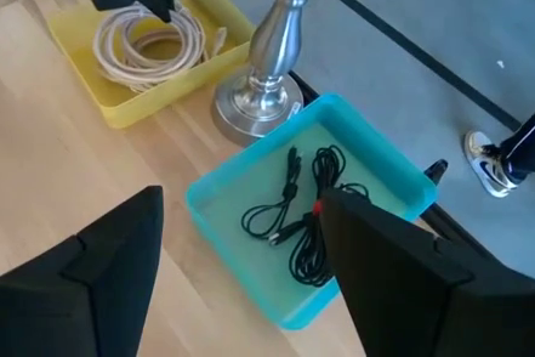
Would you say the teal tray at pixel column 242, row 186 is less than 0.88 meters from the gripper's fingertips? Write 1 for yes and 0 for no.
1
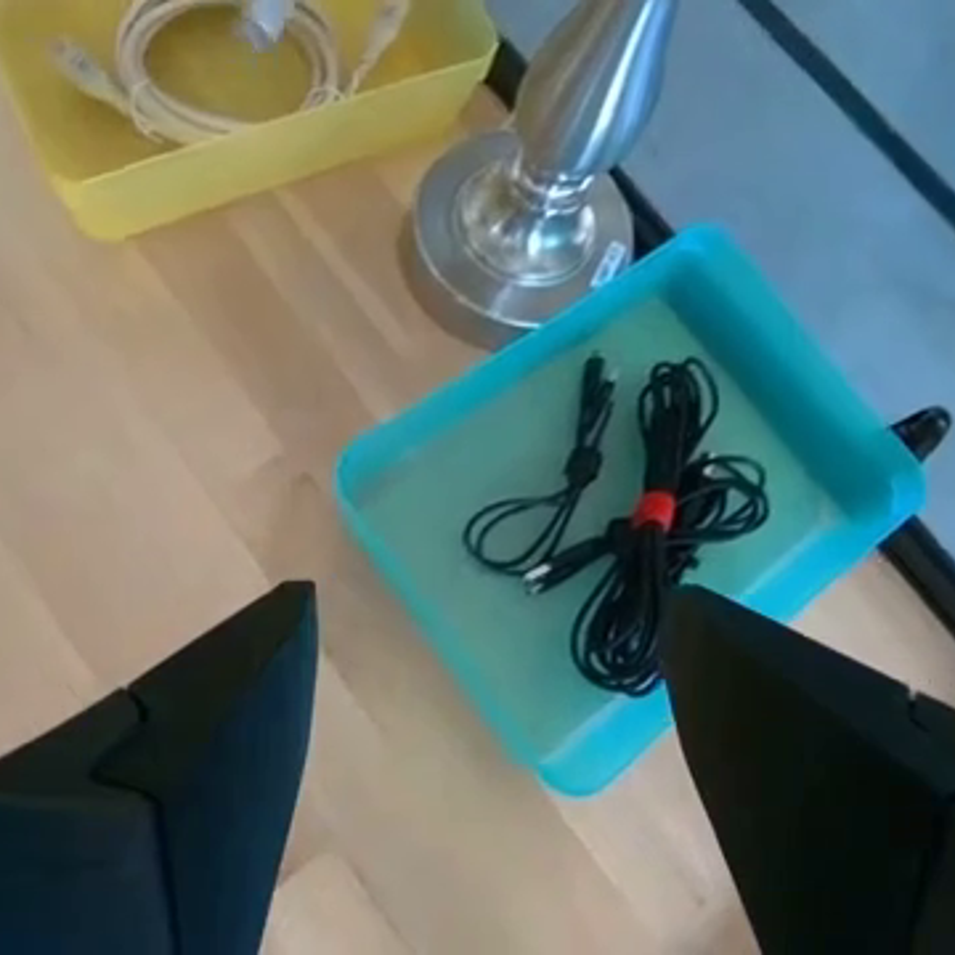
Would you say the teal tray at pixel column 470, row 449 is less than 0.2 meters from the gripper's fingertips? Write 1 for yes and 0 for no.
0
